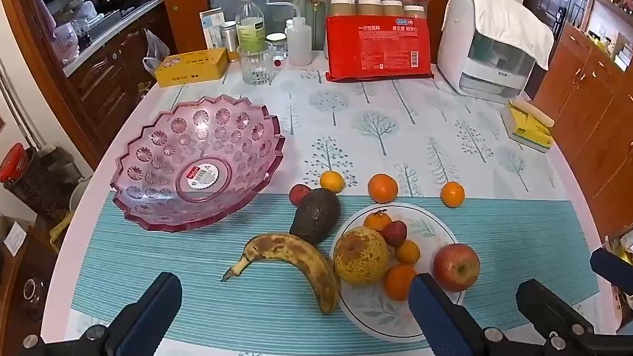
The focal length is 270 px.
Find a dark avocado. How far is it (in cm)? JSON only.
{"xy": [316, 216], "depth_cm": 33.6}
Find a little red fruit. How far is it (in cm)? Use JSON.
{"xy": [456, 262], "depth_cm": 28.5}
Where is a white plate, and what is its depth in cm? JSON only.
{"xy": [385, 318], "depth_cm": 30.2}
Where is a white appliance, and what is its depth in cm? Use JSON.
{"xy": [483, 68], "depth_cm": 48.2}
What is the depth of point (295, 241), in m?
0.32
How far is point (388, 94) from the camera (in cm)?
56.8
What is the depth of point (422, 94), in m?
0.57
